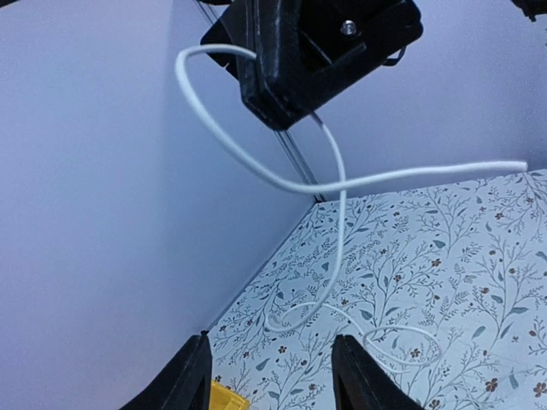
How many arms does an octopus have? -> An octopus has eight arms.
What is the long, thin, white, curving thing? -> It looks like a white cable.
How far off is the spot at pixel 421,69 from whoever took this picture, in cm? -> It's 55.0 centimetres away.
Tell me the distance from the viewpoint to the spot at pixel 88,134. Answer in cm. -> 53.8 centimetres from the camera.
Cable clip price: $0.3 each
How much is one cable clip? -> $0.3 each
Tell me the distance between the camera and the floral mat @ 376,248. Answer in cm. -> Its depth is about 58.5 centimetres.
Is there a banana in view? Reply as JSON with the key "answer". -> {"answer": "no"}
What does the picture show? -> A white cable loops down from a black device over a pale surface patterned with flowers and leaves, with dark gripper fingers at the bottom edge and pale walls behind.
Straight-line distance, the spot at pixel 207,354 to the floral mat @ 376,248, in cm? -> approx 55.5 centimetres
